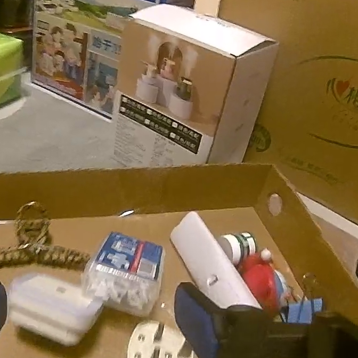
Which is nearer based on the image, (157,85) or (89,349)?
(89,349)

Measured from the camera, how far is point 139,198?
40.1 cm

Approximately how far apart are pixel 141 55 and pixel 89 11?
0.15 metres

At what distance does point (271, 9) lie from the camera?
43.7 cm

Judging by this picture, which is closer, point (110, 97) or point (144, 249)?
point (144, 249)

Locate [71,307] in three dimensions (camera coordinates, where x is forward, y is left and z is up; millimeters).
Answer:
(251, 71, -87)

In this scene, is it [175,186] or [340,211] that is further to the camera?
[340,211]

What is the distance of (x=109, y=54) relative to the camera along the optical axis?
514mm

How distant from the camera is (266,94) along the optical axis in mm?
493

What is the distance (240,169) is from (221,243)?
8.8cm

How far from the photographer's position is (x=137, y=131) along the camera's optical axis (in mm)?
449

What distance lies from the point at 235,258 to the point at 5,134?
0.33 m

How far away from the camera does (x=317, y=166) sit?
1.639 feet

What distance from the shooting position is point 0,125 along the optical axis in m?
0.49

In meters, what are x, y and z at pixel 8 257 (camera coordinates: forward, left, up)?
(0.319, 0.147, -0.069)

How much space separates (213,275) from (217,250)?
23 mm

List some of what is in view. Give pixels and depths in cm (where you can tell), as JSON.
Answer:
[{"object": "blue label", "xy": [126, 266], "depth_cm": 28.9}, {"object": "white lidded box", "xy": [52, 308], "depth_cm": 24.8}, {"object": "patterned hanger", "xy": [28, 248]}, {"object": "shallow cardboard tray", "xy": [114, 188], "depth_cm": 38.1}, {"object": "blue clip", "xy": [304, 311], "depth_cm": 34.5}, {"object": "long white case", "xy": [205, 262], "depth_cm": 35.3}]

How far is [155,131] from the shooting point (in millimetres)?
435
